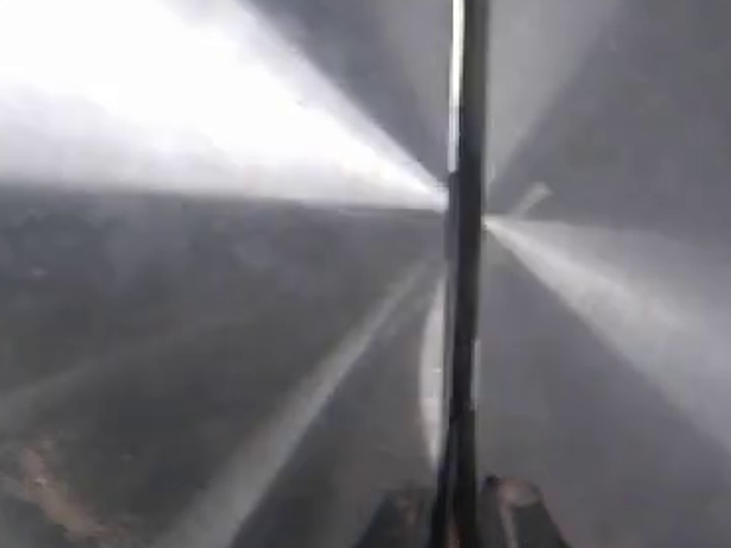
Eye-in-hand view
Point (400, 479) or point (497, 515), which one's closer?
Answer:
Point (497, 515), I think.
I want to know how far point (66, 131) is from the camera. In inches, please.
Answer:
I'd estimate 8.2 inches.
Depth to the plate @ (132, 257), please. In inches, please.
Answer:
It's about 8.2 inches away.
How far apart are the plate @ (132, 257) and point (87, 135) in real space, point to point? In inches, please.
Answer:
That's roughly 1.1 inches.
